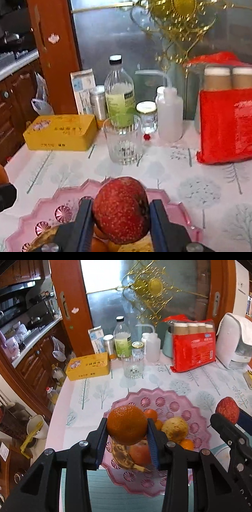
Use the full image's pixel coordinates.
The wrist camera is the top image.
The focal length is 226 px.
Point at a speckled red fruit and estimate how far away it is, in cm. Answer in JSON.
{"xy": [121, 211], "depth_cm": 10.2}
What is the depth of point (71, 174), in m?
0.494
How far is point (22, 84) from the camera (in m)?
1.565
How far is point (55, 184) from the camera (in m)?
0.472
